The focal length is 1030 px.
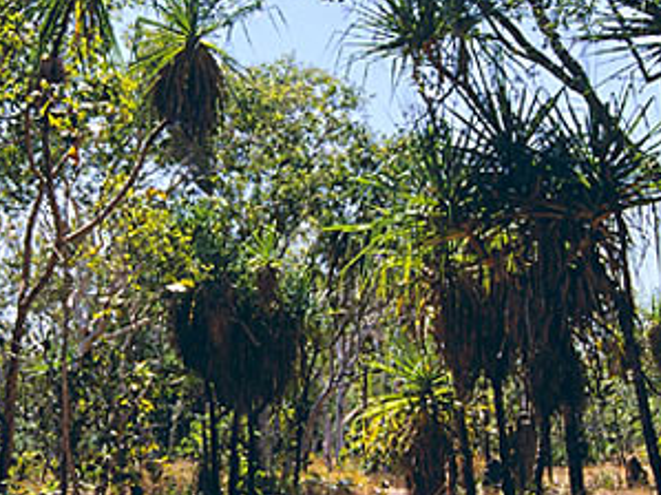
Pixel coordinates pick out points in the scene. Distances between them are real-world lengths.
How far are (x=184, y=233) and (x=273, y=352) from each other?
5016 mm

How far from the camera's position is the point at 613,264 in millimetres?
9099

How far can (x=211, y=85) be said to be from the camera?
38.8 ft

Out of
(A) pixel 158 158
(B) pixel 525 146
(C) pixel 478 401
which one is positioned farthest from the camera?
(A) pixel 158 158

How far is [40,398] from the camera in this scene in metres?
8.91

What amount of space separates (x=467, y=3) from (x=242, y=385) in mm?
9425

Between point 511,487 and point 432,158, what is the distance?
3.77 meters

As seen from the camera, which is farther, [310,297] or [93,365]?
[310,297]

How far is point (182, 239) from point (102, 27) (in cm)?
438

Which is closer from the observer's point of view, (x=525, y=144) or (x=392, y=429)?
(x=525, y=144)

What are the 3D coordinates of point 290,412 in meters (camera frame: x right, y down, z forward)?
(-0.89, 3.65, 23.00)

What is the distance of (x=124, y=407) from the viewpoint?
24.6 ft

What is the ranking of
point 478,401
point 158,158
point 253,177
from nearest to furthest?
point 478,401
point 158,158
point 253,177

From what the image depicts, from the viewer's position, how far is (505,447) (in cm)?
1077

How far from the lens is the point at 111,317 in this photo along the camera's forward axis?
7.41m

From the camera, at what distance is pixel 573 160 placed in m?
8.95

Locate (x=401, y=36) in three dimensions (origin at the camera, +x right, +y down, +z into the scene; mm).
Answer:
(693, -2070, 9984)

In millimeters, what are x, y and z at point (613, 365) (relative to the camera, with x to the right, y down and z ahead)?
(2580, 1075, 9403)

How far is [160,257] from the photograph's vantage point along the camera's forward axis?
12.5 metres

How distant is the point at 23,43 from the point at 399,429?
21.6 ft

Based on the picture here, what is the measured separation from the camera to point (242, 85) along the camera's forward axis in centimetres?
2162

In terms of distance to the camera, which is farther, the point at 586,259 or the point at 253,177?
the point at 253,177

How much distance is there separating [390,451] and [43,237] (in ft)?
16.8
